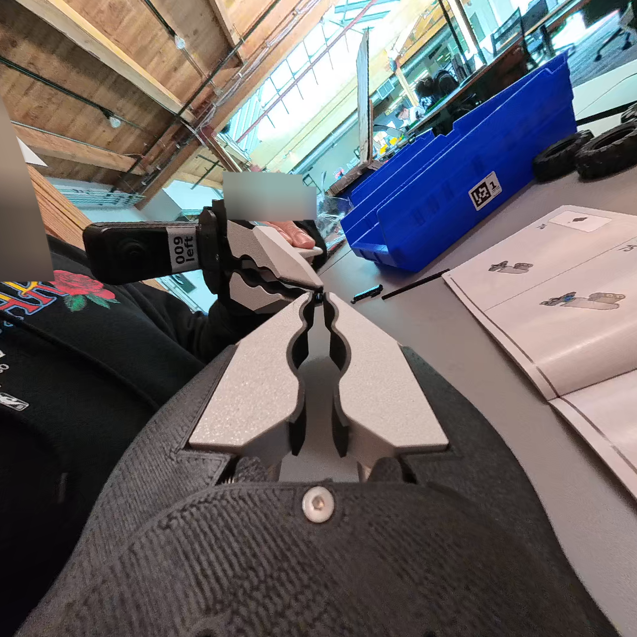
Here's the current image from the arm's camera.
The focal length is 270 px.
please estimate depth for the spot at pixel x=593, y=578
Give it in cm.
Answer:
I'd say 9.5 cm.
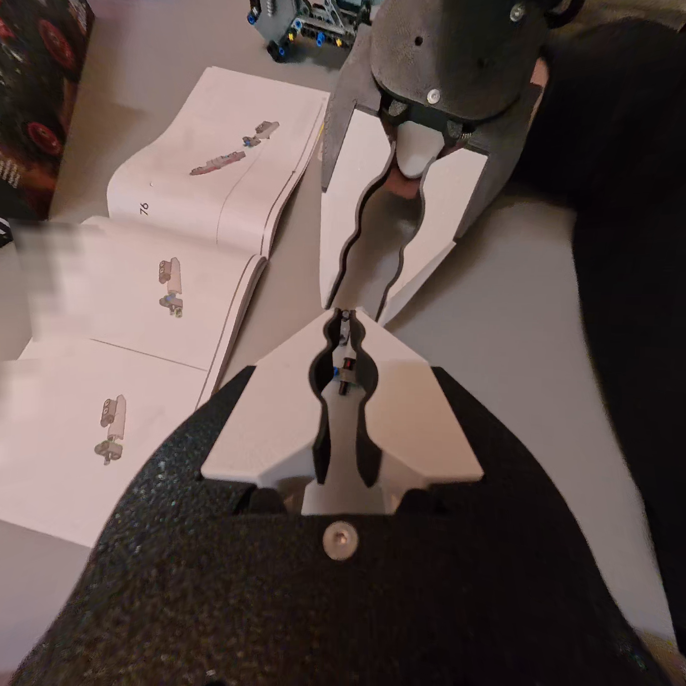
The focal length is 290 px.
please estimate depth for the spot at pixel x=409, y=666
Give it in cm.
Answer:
I'd say 3.8 cm.
